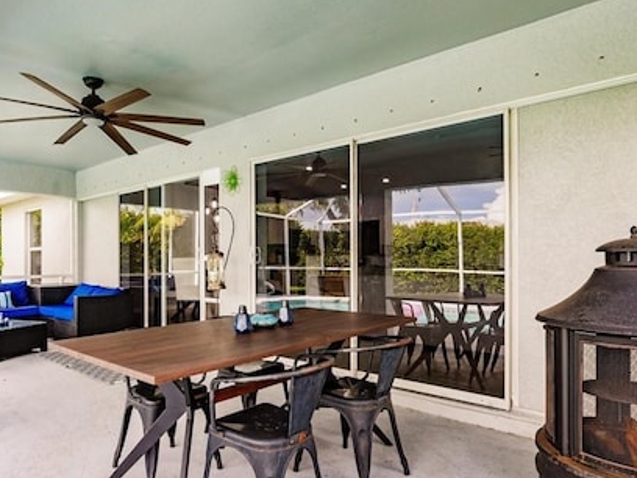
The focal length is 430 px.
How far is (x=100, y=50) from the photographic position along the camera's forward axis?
3262mm

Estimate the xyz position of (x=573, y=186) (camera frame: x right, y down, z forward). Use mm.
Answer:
(1644, -330, 3021)

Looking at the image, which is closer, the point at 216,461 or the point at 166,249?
the point at 216,461

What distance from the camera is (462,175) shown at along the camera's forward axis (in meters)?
3.53

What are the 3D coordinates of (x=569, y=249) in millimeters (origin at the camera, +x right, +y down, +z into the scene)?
(1627, 77, 3018)

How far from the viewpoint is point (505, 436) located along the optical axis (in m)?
3.03

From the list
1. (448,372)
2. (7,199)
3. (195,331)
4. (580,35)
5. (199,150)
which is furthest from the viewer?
(7,199)

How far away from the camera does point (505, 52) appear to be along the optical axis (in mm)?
3298

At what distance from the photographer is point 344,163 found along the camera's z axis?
4222 mm

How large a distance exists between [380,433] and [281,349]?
3.71ft

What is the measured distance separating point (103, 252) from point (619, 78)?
7053 millimetres

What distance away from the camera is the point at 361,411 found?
219 cm

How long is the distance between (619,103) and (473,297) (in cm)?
154

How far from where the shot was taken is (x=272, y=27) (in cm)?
308

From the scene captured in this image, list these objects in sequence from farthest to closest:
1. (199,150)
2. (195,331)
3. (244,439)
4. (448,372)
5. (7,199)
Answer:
(7,199) > (199,150) > (448,372) > (195,331) > (244,439)

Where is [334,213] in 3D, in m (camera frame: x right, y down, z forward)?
(0.14, -0.24, 4.31)

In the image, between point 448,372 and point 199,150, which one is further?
point 199,150

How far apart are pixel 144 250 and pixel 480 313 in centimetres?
501

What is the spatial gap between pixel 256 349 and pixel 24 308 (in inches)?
234

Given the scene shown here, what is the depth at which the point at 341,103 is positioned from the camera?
4192 millimetres

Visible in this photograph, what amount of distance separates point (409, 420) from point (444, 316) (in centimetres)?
90

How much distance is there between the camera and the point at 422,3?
2.89m
